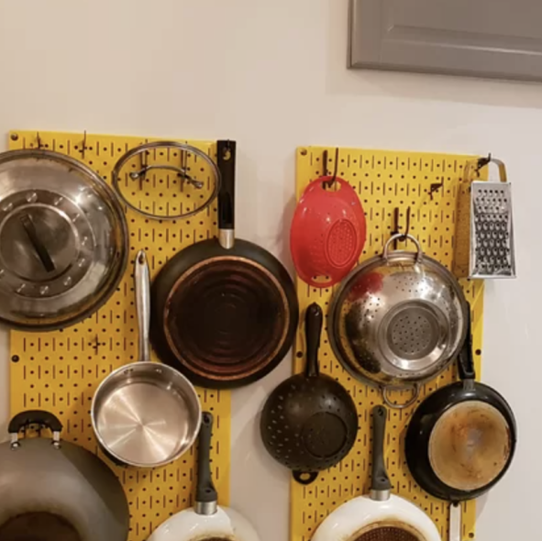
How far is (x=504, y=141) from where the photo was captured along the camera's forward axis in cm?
169

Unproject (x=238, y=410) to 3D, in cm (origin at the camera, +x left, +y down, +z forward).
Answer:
(6, 27, 158)

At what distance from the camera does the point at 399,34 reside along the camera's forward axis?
62.4 inches

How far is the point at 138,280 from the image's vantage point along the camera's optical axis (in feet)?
4.81

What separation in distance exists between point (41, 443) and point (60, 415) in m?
0.07

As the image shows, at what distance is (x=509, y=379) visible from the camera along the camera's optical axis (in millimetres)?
1708

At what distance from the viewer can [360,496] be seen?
5.32 ft

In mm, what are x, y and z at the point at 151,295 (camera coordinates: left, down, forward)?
(220, 48, 1508)

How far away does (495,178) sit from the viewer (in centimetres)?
169

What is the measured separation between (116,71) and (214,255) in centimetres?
38

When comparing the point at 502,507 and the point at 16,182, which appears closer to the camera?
the point at 16,182

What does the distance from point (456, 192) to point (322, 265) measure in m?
0.35

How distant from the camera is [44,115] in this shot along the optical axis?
149 cm

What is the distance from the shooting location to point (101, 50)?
1508mm

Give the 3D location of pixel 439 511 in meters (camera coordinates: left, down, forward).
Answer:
(-0.36, 0.51, 1.66)

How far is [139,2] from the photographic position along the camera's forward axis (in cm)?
152

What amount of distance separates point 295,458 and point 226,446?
14 cm

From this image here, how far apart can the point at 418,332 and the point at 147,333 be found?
0.53 metres

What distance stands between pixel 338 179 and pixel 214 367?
17.1 inches
